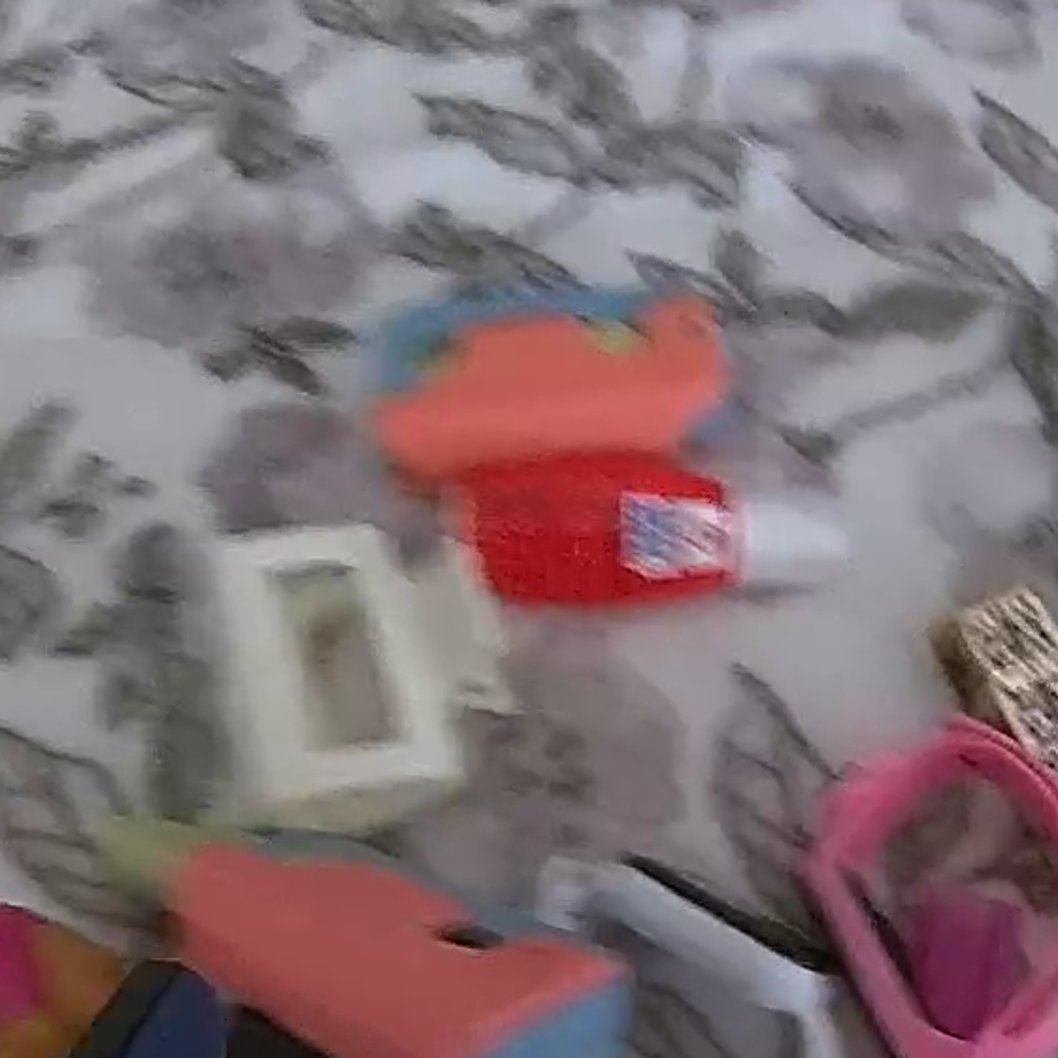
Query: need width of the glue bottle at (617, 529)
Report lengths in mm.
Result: The glue bottle at (617, 529): about 29 millimeters.
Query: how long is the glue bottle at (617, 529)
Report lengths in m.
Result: I make the glue bottle at (617, 529) about 0.07 meters.
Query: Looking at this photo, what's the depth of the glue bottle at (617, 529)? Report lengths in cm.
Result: 21 centimeters or so.
